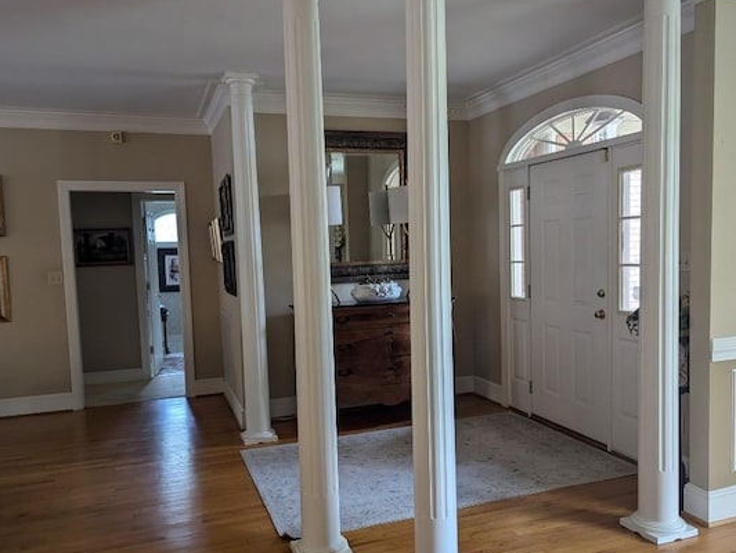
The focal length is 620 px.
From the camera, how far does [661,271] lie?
2.68 meters

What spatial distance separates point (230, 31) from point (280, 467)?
99.2 inches

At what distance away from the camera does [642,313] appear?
2759 millimetres

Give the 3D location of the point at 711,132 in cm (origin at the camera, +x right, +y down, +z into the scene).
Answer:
(153, -64, 277)

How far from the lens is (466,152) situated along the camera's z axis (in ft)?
17.6

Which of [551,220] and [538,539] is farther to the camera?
[551,220]

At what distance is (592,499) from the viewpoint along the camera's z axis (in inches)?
125

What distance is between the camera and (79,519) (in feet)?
10.3

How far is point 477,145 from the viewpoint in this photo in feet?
17.2

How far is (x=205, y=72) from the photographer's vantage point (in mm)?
4082

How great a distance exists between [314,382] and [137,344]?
15.6 feet

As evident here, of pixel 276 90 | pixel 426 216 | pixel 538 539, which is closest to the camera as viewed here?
pixel 426 216

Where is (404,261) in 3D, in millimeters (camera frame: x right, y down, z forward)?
(305, -119, 5138)

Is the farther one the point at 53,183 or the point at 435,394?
the point at 53,183

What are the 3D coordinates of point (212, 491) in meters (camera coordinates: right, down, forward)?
(-0.88, 1.21, 3.45)

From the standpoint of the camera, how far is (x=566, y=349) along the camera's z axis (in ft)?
14.1

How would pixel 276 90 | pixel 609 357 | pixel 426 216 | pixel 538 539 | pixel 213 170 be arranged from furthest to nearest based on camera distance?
pixel 213 170 → pixel 276 90 → pixel 609 357 → pixel 538 539 → pixel 426 216

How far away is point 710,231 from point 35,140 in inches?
198

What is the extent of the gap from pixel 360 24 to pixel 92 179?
3.15 m

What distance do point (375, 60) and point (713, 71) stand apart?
1.95 metres

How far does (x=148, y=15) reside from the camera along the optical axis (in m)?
3.09

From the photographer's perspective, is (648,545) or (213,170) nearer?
(648,545)

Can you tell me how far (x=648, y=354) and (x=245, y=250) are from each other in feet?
8.50
